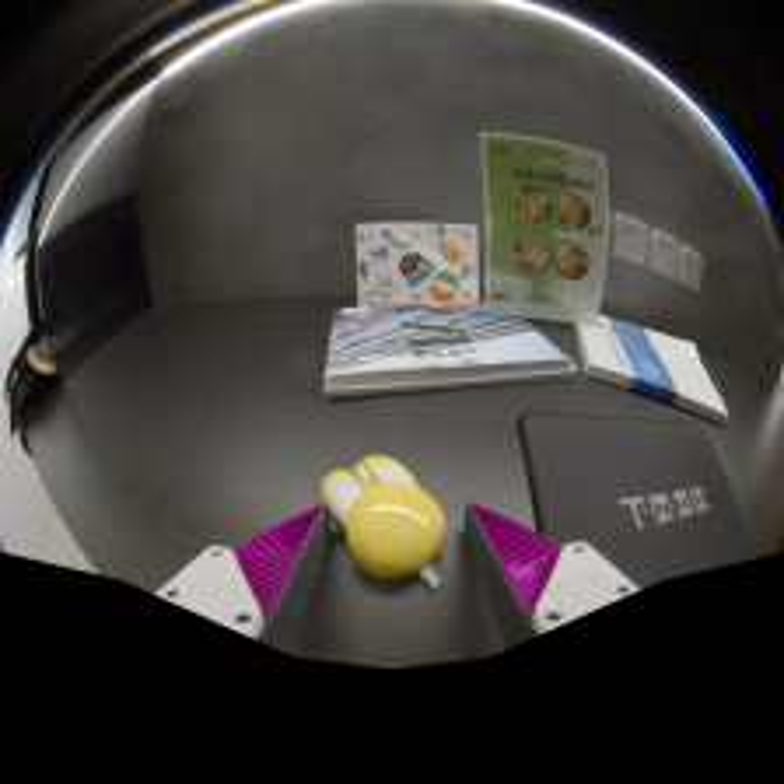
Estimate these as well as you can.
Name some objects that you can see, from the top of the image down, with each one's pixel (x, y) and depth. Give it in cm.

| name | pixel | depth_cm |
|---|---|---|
| green menu sign | [547, 201] | 35.9 |
| white patterned card | [397, 264] | 49.8 |
| white book | [400, 348] | 38.3 |
| yellow rabbit-shaped mouse | [393, 530] | 14.8 |

